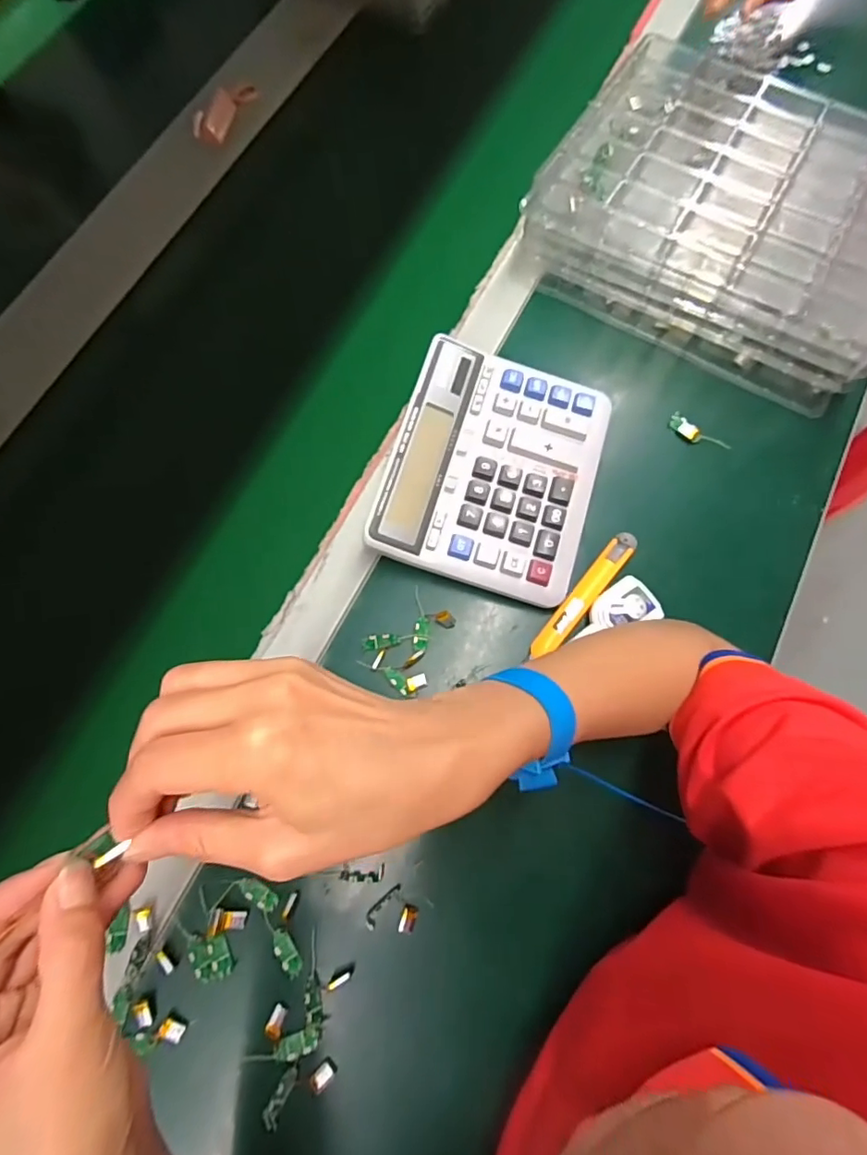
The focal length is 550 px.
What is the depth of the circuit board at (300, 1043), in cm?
34.4
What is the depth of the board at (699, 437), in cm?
46.8
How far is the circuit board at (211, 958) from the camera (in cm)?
35.8
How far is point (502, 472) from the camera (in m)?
0.416
